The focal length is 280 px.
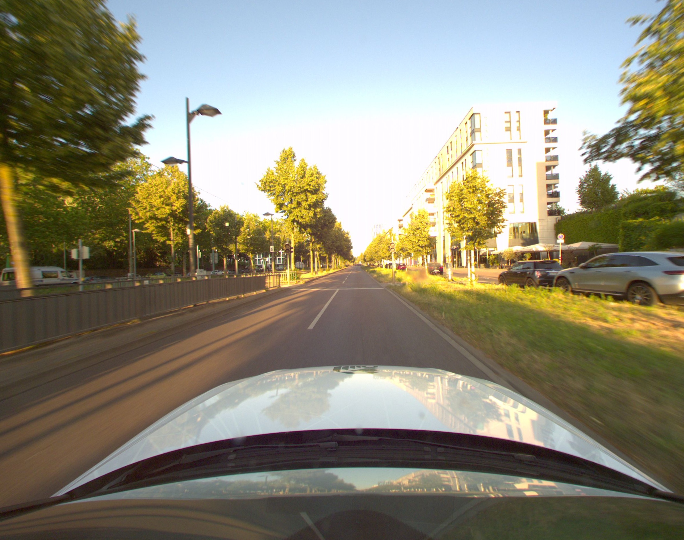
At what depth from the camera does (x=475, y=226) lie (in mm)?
13990

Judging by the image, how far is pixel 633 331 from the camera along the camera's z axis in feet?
15.6

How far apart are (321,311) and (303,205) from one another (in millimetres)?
14909

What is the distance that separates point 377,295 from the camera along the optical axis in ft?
43.3

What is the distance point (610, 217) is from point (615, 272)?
34386mm

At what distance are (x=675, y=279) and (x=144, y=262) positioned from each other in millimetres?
70354

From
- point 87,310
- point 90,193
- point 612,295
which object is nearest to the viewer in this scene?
point 87,310

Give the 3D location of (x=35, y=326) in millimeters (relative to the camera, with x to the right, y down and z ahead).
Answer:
(-4677, 845, 4413)

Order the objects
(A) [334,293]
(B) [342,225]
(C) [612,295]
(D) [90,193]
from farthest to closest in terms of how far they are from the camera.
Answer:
1. (B) [342,225]
2. (A) [334,293]
3. (C) [612,295]
4. (D) [90,193]

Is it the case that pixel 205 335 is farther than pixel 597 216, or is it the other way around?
pixel 597 216

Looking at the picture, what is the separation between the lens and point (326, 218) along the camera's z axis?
33.0 metres

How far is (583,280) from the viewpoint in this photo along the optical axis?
9421mm

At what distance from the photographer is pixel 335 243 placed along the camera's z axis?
174 ft

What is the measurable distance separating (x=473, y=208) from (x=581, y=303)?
737 centimetres

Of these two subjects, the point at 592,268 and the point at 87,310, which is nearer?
the point at 87,310

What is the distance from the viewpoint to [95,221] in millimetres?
34889

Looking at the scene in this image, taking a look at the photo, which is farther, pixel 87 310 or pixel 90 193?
pixel 90 193

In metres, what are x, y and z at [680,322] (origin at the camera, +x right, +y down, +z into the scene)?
(6.73, 1.03, 5.27)

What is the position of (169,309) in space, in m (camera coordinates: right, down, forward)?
(-4.49, 1.00, 7.38)

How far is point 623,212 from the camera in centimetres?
2496

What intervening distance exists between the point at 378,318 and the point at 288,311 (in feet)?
10.3

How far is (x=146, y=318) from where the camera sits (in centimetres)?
684

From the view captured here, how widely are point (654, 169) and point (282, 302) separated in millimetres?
10903
